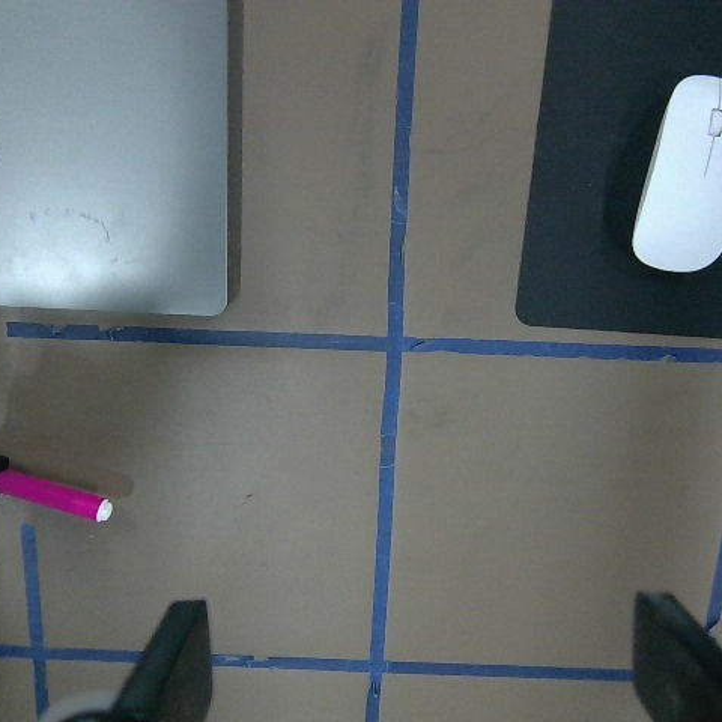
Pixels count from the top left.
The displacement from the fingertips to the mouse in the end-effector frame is 17.8 cm right, 14.5 cm up and 25.5 cm forward.
